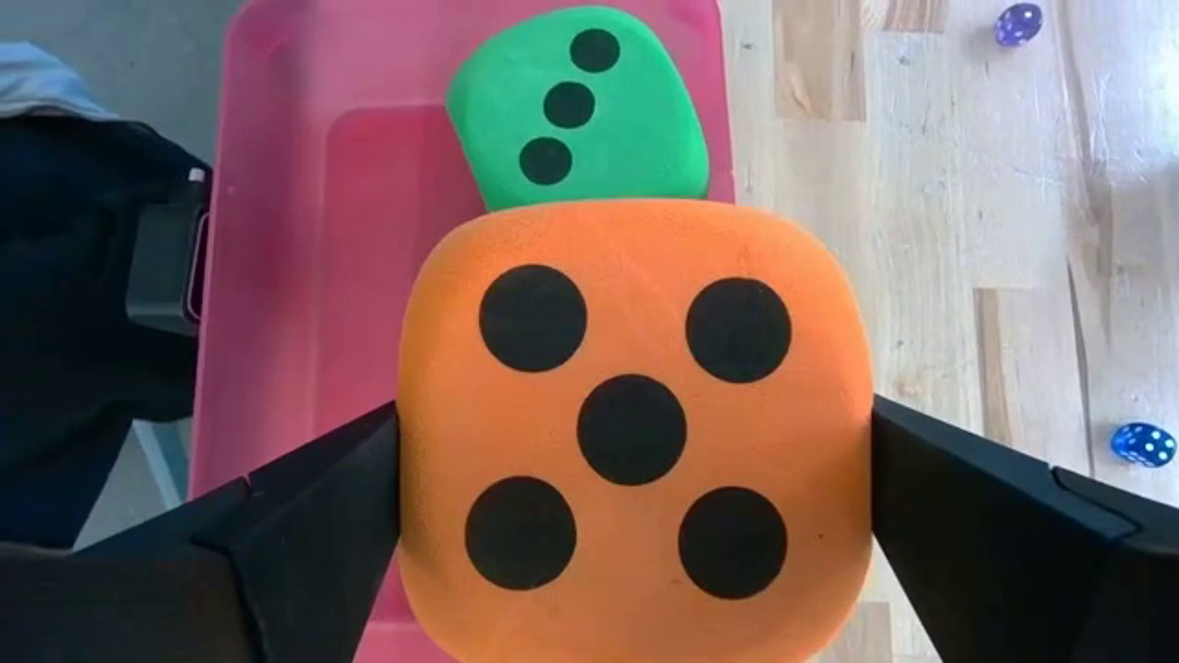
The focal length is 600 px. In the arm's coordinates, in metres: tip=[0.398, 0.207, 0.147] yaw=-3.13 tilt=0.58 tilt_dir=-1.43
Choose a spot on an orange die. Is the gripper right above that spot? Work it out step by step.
Orange die: pixel (629, 483)
Spot straight below the gripper: (644, 431)
Offset right in the image ≈ -0.003 m
Offset up in the image ≈ -0.009 m
Image right, in the arm's axes = (cos(yaw), sin(yaw)) = (cos(-3.13), sin(-3.13)) = (-1.000, -0.012)
Image up, in the arm's axes = (-sin(yaw), cos(yaw)) = (0.012, -1.000)
Move = offset right × image right + offset up × image up = -0.003 × (-1.000, -0.012) + (-0.009) × (0.012, -1.000) = (0.003, 0.009) m
Goal = tip + move = (0.398, 0.207) + (0.003, 0.009) = (0.401, 0.216) m
Length of the move = √(0.003² + 0.009²) = 0.009 m
Lined up (within 0.02 m)? 0.009 < 0.02, so yes
